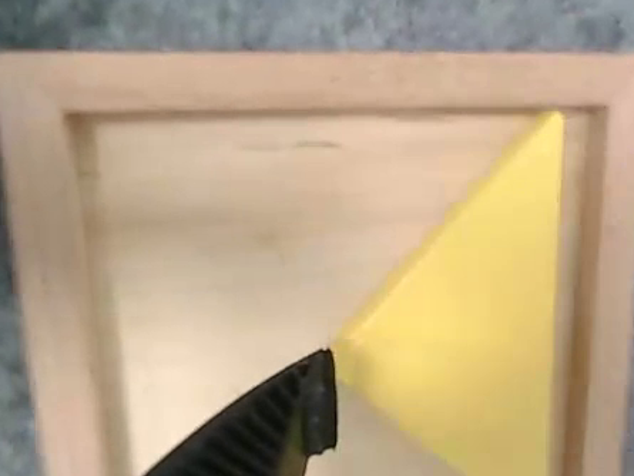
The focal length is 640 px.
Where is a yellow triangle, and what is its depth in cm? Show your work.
Location: (450, 348)
Opposite edges: (358, 314), (553, 322)
Size in pixels = √((553 − 358)² + (322 − 314)²) = 195 px
Actual size ≈ 4.5 cm
Distance = focal length × actual size / size in pixels = 640 × 4.5 / 195 = 14.8 cm
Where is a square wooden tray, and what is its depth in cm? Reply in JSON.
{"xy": [212, 205], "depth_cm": 13.2}
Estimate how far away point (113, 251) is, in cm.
12.9
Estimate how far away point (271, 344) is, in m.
0.141
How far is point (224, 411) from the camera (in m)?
0.106
